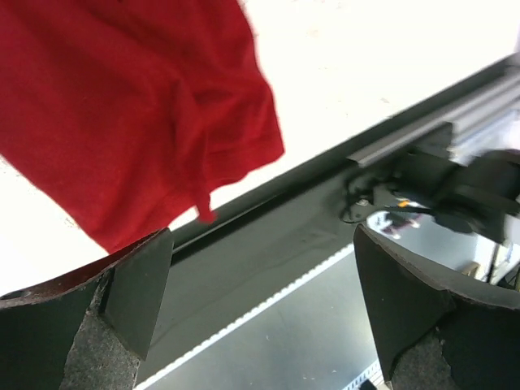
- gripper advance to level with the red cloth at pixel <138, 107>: 102 mm.
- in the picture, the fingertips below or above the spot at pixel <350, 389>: Above.
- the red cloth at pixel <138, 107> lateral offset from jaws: Left by 84 mm.
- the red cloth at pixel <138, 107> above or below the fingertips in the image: Above.
